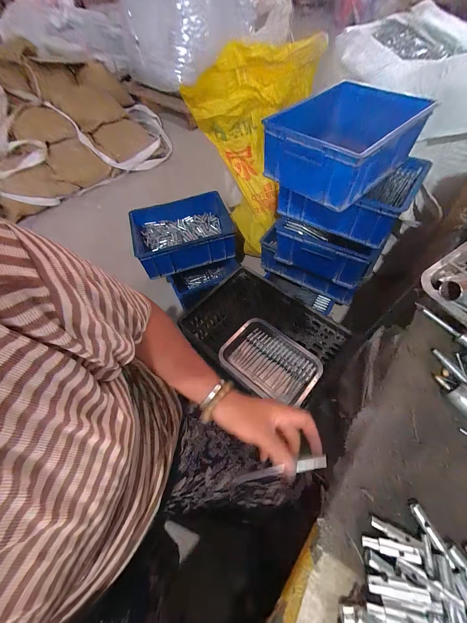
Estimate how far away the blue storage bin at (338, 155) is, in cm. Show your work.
Edges: (262, 122), (426, 122)
True size ≈ 40.2 cm
Size in pixels = 426 - 262 = 164 px
Focal length ≈ 240 px
Distance = focal length * true size / size in pixels = 240 * 40.2 / 164 = 58.8 cm
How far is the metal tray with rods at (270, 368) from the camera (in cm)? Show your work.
Edges: (229, 338), (309, 393)
True size ≈ 28.0 cm
Size in pixels = sqrt((309 - 229)^2 + (393 - 338)^2) = 97 px
Distance = focal length * true size / size in pixels = 240 * 28.0 / 97 = 69.3 cm
